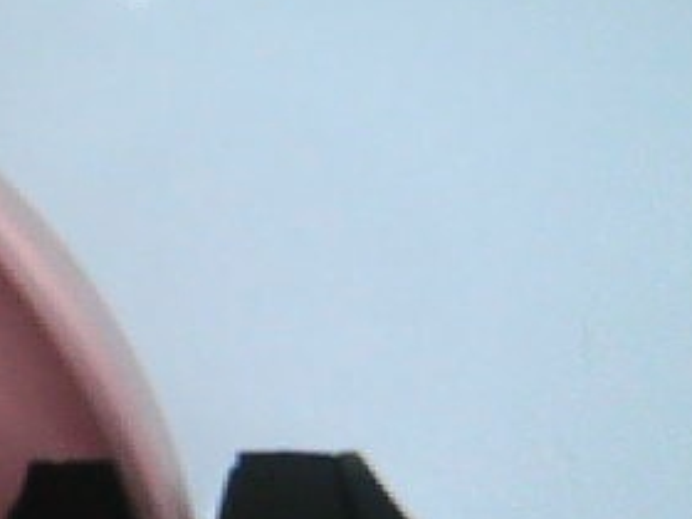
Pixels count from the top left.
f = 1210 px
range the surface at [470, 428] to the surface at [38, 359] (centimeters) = 33.1
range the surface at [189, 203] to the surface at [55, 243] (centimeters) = 42.1
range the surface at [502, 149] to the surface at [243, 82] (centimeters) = 12.3
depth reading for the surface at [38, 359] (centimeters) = 12.3
